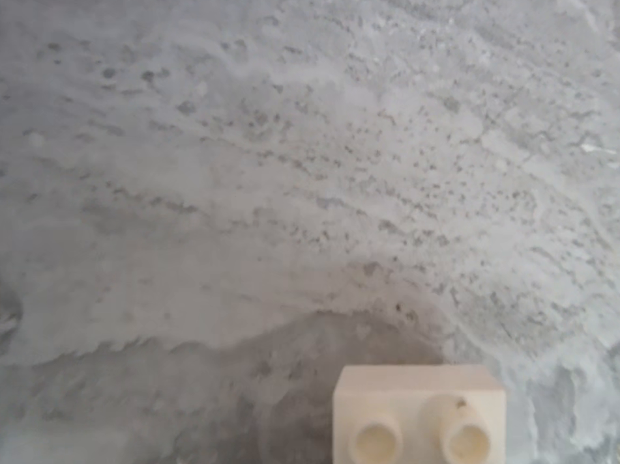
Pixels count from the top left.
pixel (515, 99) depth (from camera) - 103 millimetres.
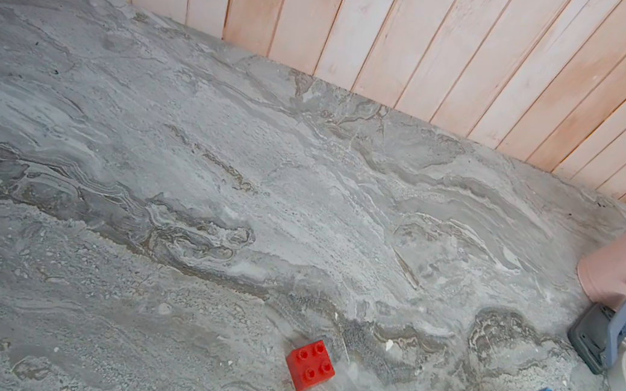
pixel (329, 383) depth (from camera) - 360 millimetres.
